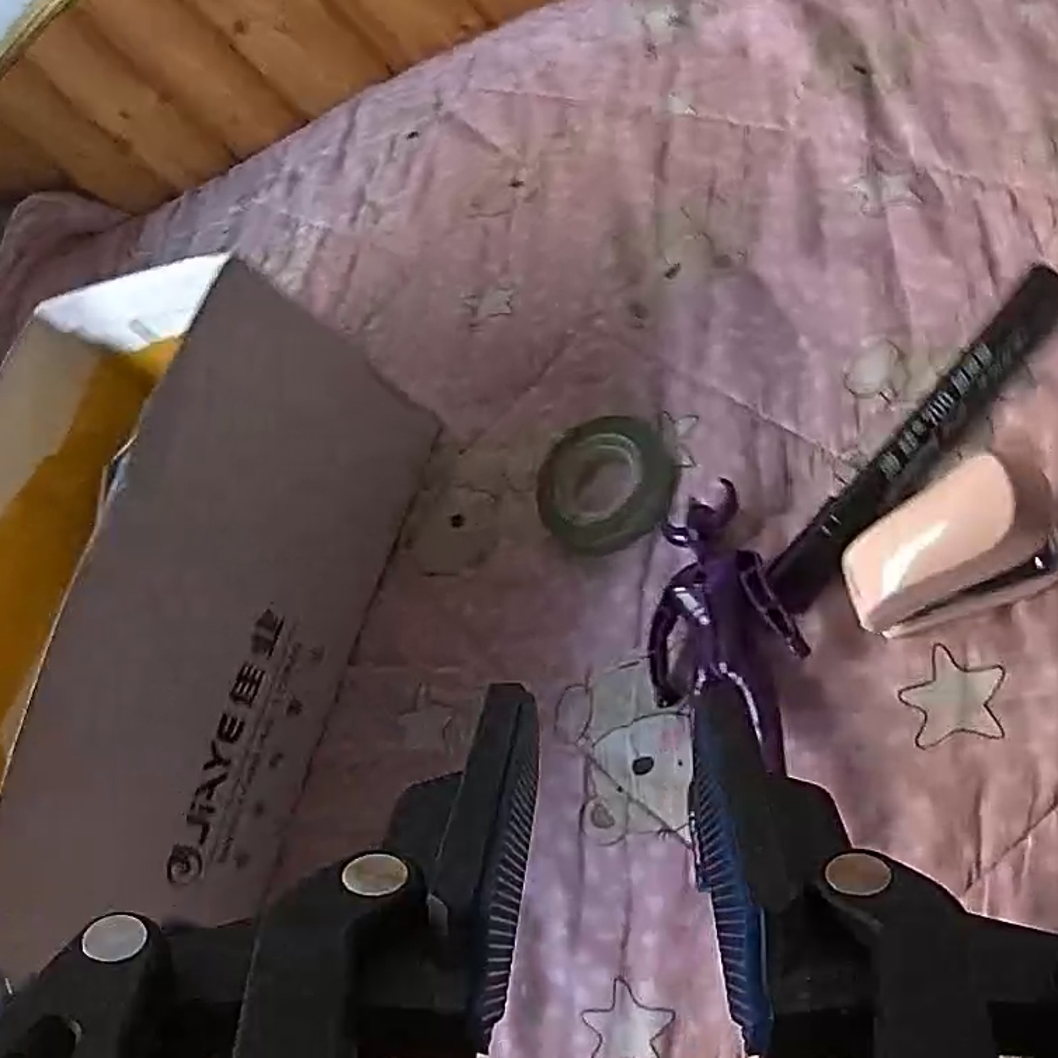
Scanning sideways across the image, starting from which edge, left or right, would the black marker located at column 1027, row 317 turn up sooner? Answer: Right.
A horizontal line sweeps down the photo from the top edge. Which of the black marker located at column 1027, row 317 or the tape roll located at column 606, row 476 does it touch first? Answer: The black marker.
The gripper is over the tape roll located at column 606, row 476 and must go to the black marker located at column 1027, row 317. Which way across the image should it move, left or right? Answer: Right.
